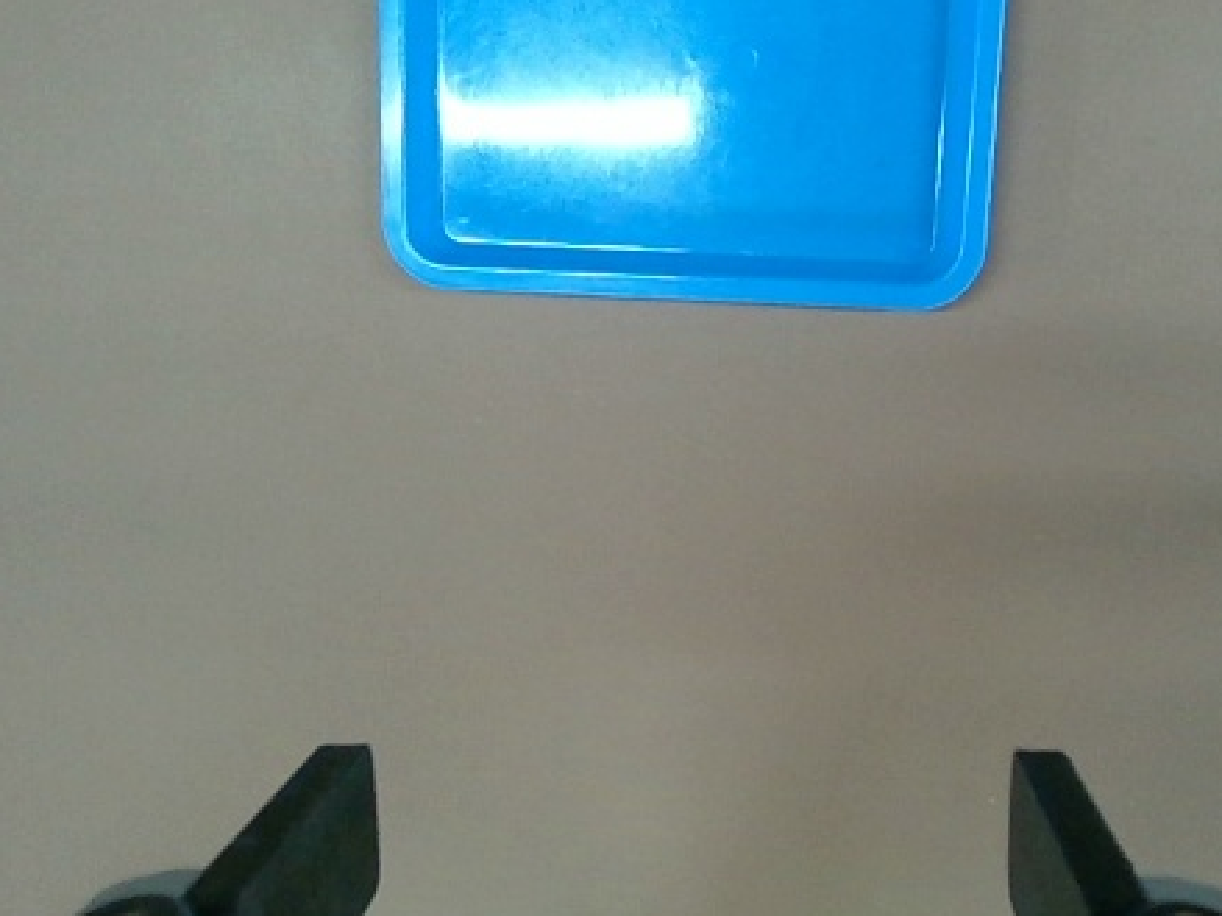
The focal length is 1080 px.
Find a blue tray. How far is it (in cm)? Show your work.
Location: (691, 20)
Opposite edges: (383, 36), (1000, 52)
Size in the image = sqrt((1000 - 383)^2 + (52 - 36)^2) = 617 px
Physical size: about 33.2 cm
Depth = focal length * physical size / size in the image = 1080 * 33.2 / 617 = 58.1 cm
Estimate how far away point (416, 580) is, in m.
0.660
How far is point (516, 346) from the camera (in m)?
0.632
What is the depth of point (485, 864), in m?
0.692
